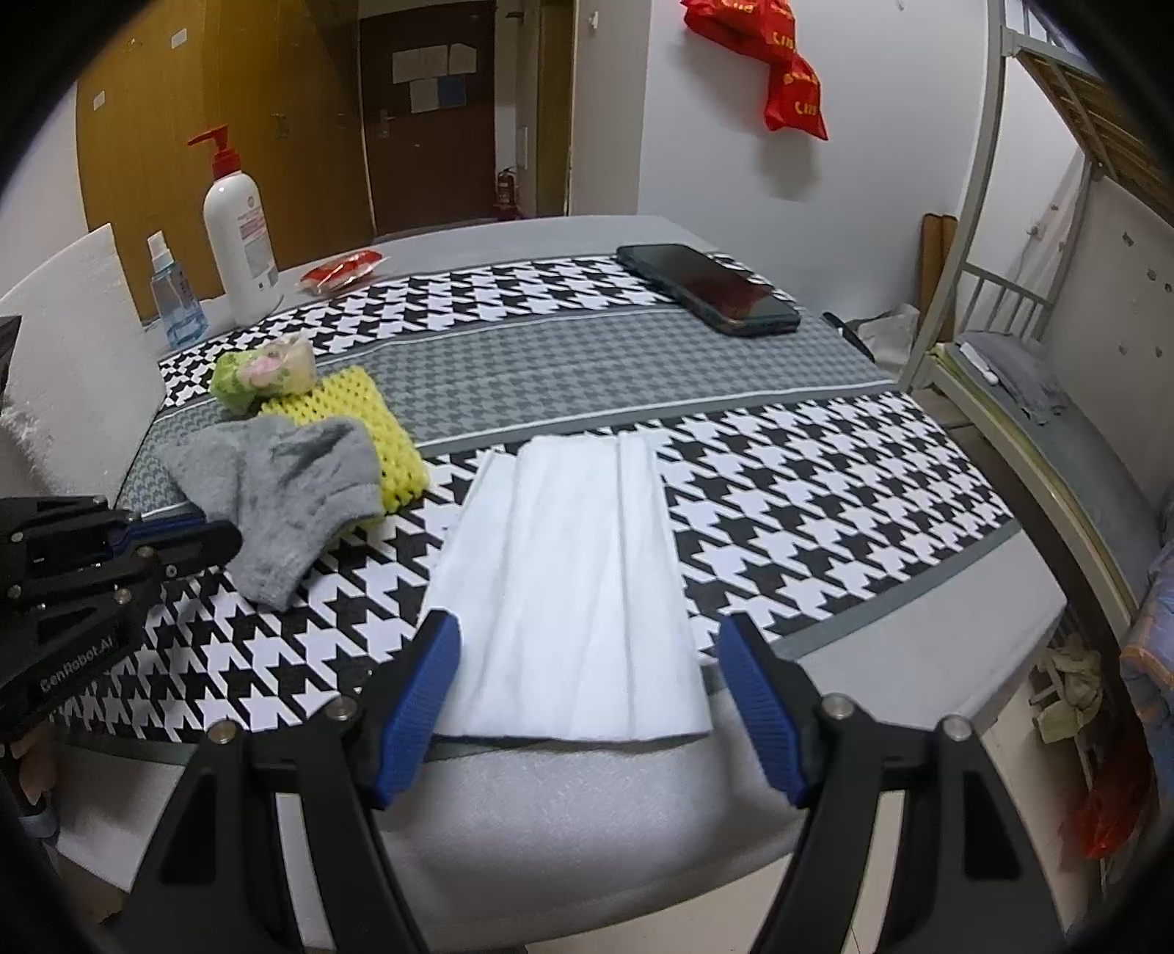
[request] In terms of depth, which comes first from the camera: the yellow sponge or the white cloth near (556, 574)?
[reply] white cloth
[request] Any idea how wide the white cloth near (556, 574) is? Measure in centimetres.
[reply] 8
[request] Where along the depth axis is the dark phone near (731, 303), counting from the camera? Measure in centimetres.
[reply] 28
